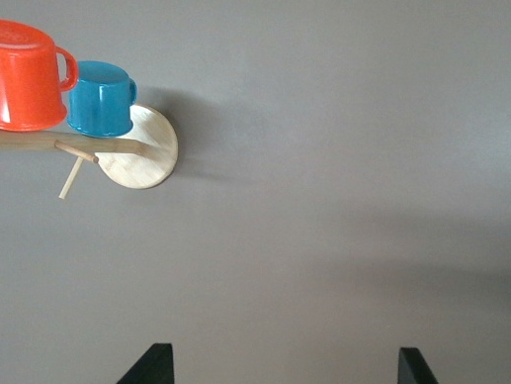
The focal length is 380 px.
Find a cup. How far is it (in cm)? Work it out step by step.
Position in the image: (27, 88)
Edge pixels: (34, 28), (34, 130)
Size in pixels = 130 − 28 = 102 px
Real size ≈ 8.8 cm
Depth = focal length × real size / size in pixels = 380 × 8.8 / 102 = 32.8 cm
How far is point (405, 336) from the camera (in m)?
0.657
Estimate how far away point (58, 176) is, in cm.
62.4
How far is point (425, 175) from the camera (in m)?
0.610
